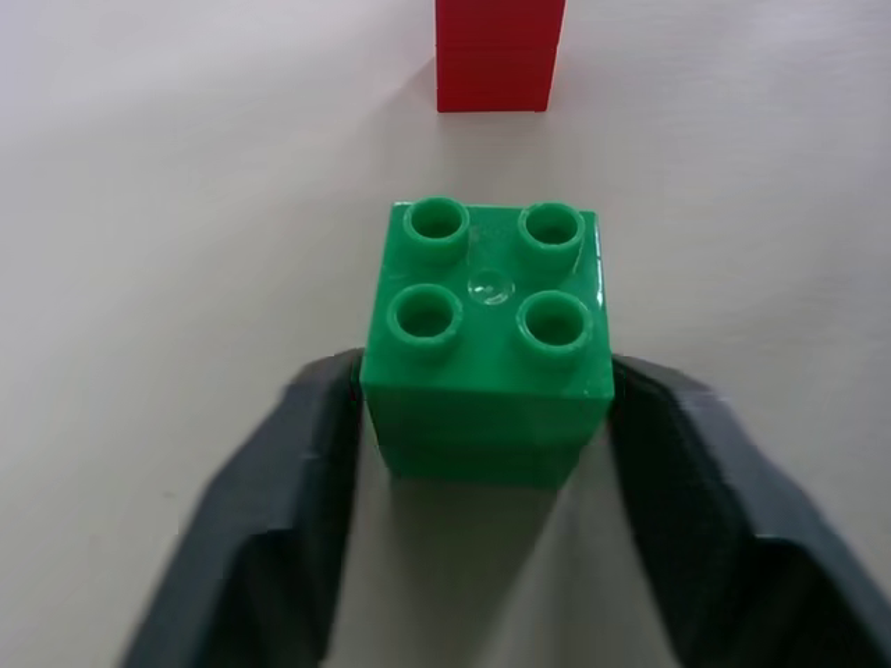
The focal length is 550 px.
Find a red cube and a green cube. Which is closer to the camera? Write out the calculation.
Red cube: at (500, 57), depth ≈ 14.1 cm
Green cube: at (487, 336), depth ≈ 7.9 cm
Compare the depths: 7.9 < 14.1
Answer: green cube
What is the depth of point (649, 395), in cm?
8.3
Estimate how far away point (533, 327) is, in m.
0.080
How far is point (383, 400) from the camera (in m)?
0.080
